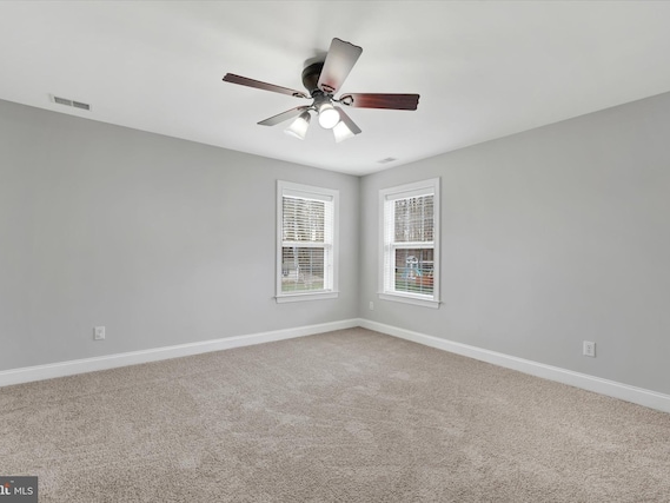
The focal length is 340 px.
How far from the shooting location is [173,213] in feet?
12.4

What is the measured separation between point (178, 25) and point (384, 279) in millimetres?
3927

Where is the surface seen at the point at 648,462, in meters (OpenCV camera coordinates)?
(1.80, 1.21, 1.98)

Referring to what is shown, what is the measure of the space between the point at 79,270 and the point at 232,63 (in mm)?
2460

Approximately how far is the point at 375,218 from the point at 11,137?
162 inches

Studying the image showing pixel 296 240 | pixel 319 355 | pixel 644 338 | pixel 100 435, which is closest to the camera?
pixel 100 435

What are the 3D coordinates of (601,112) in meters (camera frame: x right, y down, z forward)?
(2.29, -1.20, 2.96)

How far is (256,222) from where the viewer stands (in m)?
4.40

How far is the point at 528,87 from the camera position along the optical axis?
260cm

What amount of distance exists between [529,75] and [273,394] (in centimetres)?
312

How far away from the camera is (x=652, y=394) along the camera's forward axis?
8.79 ft

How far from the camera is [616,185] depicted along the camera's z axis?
2.88m

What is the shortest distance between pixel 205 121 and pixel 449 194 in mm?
2866

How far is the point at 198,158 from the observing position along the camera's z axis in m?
3.95

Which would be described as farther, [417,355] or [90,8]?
[417,355]

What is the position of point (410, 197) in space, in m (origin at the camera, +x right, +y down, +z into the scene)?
(1.04, -0.75, 4.74)

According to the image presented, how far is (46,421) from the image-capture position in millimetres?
2346

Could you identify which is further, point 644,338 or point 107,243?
point 107,243

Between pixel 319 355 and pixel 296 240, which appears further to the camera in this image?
pixel 296 240

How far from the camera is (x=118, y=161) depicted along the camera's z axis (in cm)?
345

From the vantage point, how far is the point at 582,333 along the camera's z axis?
10.1 feet

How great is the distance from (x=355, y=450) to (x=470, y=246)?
2.73 m

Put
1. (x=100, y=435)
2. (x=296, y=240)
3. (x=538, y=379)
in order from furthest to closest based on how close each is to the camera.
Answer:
(x=296, y=240), (x=538, y=379), (x=100, y=435)
